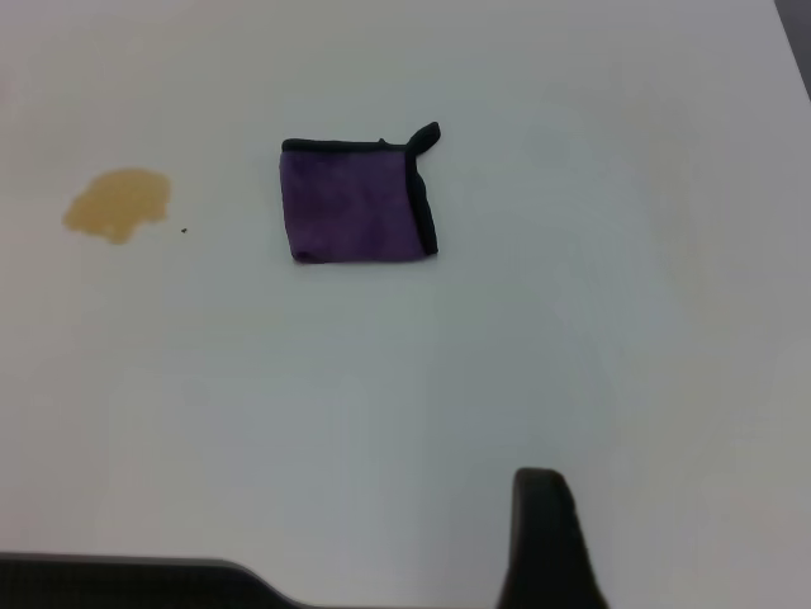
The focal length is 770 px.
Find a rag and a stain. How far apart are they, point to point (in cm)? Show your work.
Rag: at (354, 202), depth ≈ 59.6 cm
Stain: at (115, 204), depth ≈ 60.5 cm
Difference across the image ≈ 18.6 cm
Depth difference = 60.5 − 59.6 = 0.9 cm
Straight-line distance = √(difference across the image² + depth difference²) = √(18.6² + 0.9²) = 18.6 cm
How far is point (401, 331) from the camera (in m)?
0.548
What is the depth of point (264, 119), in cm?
65.6
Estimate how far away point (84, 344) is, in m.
0.540
